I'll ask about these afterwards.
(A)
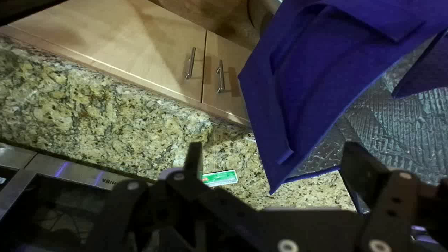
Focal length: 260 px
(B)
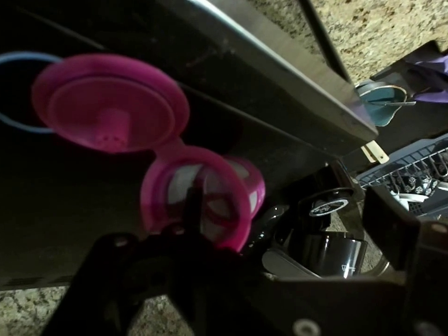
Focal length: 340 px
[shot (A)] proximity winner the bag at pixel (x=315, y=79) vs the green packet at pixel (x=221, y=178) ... The bag
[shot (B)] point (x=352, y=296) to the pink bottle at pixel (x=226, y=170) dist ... 67 mm
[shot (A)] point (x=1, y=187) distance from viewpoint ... 398 mm
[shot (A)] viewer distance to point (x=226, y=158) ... 552 mm
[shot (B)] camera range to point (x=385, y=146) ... 1070 mm
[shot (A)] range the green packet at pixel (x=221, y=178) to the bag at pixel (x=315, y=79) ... 317 mm
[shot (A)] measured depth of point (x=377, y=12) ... 300 mm
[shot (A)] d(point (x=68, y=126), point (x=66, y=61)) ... 131 mm
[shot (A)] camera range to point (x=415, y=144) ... 445 mm
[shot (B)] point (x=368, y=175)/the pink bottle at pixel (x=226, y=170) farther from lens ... Point (x=368, y=175)
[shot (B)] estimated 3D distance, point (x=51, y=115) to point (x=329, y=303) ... 100 mm
